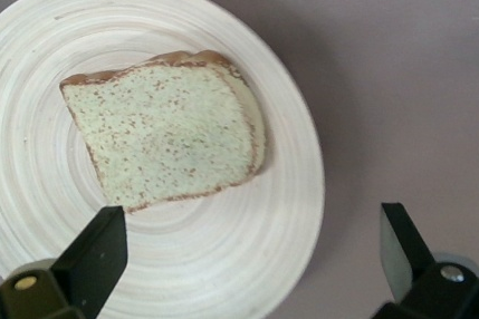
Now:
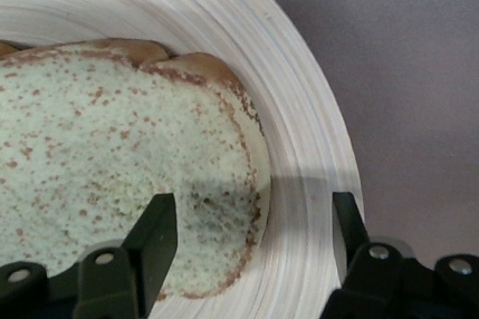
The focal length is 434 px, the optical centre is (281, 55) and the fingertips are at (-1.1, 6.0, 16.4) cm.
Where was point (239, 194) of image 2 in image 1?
[240, 120]
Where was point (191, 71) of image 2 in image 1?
[198, 60]
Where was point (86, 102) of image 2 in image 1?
[153, 90]
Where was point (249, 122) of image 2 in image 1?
[235, 80]
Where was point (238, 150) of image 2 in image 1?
[232, 95]
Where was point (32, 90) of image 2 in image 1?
[127, 90]
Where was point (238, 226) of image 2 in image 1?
[245, 138]
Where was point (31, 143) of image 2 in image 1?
[133, 118]
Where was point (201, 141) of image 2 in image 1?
[213, 95]
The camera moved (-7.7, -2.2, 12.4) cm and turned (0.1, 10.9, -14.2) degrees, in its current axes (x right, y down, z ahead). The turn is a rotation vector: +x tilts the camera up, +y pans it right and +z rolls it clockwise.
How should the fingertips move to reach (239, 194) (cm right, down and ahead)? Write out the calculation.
Match in image 1: (240, 120)
Lens distortion: small
Without the rotation = (240, 120) rotated by (-0.1, -10.9, 14.2) degrees = (139, 100)
Shift in x = 139 - 239 = -100 px
Pixels from centre = 139 - 281 = -142 px
Depth = (focal length * move right - pixels from centre * move ahead) / shift = (434 * (-7.7) - (-142) * 12.4) / (-100) = (-3341.8 - (-1760.8)) / (-100) = -1581 / (-100) = 15.8 cm
Right of the camera = (x - centre x) * depth / focal length = (239 - 281) * 15.8 / 434 = -1.5 cm
Down from the camera = (y - centre y) * depth / focal length = (194 - 55) * 15.8 / 434 = 5.1 cm
From the fingertips = (right, down, depth) - fingertips = (-1.5, 5.1, 15.8) - (-1.1, 6.0, 16.4) = (-0.4, -0.9, -0.6) cm
If I closed now, would that point be between the fingertips? yes
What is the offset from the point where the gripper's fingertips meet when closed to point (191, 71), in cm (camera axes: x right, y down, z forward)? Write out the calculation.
Match in image 1: (198, 60)
Lens distortion: small
Without the rotation = (198, 60) rotated by (-0.1, -10.9, 14.2) degrees = (110, 29)
Shift in x = 110 - 191 = -81 px
Pixels from centre = 110 - 281 = -171 px
Depth = (focal length * move right - pixels from centre * move ahead) / shift = (434 * (-7.7) - (-171) * 12.4) / (-81) = (-3341.8 - (-2120.4)) / (-81) = -1221.4 / (-81) = 15.1 cm
Right of the camera = (x - centre x) * depth / focal length = (191 - 281) * 15.1 / 434 = -3.1 cm
Down from the camera = (y - centre y) * depth / focal length = (71 - 55) * 15.1 / 434 = 0.6 cm
From the fingertips = (right, down, depth) - fingertips = (-3.1, 0.6, 15.1) - (-1.1, 6.0, 16.4) = (-2.0, -5.4, -1.3) cm
If I closed now, would that point be between the fingertips? no
